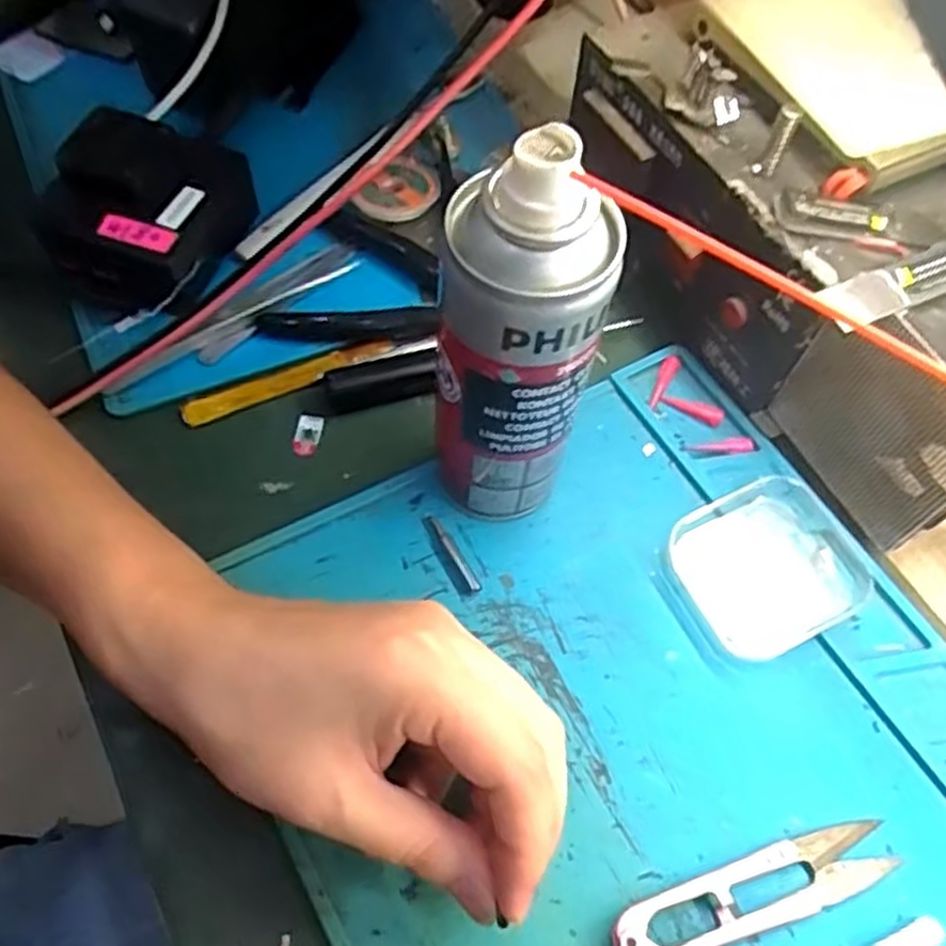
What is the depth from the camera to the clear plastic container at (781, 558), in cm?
31.2
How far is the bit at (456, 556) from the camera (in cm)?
31.6
